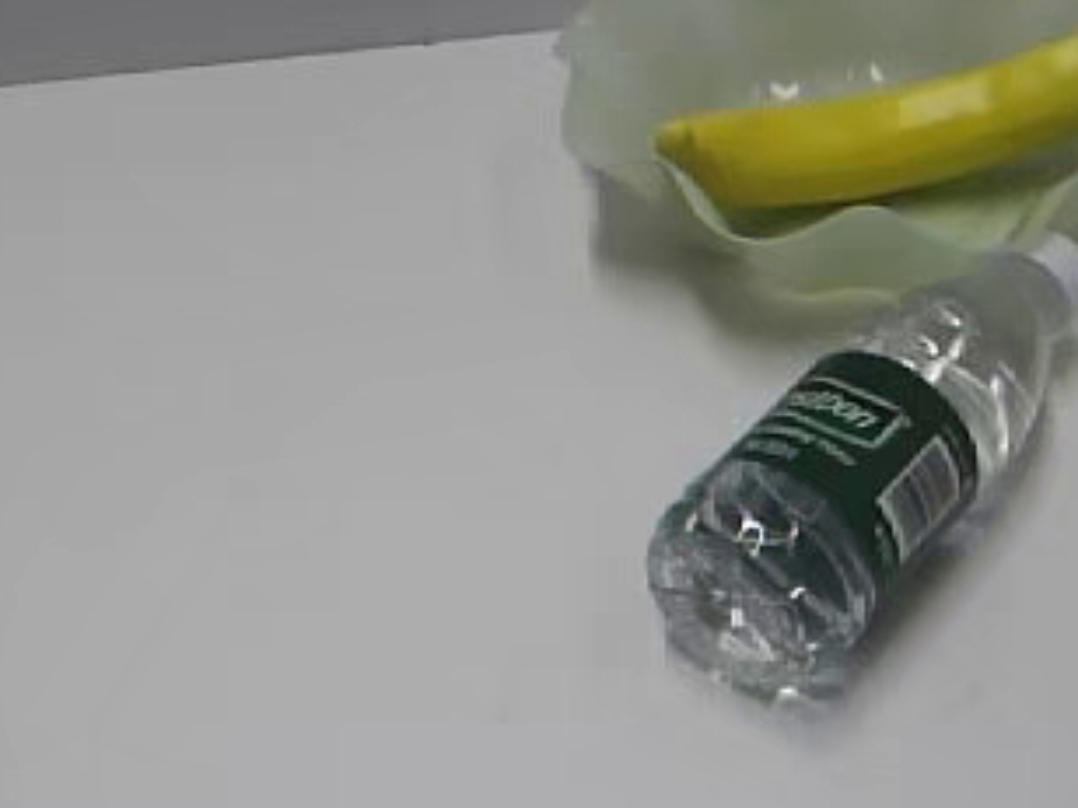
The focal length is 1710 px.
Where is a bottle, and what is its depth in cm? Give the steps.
Position in the image: (789, 543)
Edge pixels: (800, 385), (960, 515)
Apparent size = √((960 - 800)² + (515 - 385)²) = 206 px
Real size ≈ 5.6 cm
Distance = focal length · real size / apparent size = 1710 · 5.6 / 206 = 46.5 cm
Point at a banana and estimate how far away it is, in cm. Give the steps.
Position in the image: (890, 141)
Edge pixels: (916, 83), (937, 179)
Apparent size = √((937 - 916)² + (179 - 83)²) = 98 px
Real size ≈ 3.2 cm
Distance = focal length · real size / apparent size = 1710 · 3.2 / 98 = 55.8 cm
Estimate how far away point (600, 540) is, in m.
0.51
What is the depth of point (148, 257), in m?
0.61
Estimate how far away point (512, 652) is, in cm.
47.8
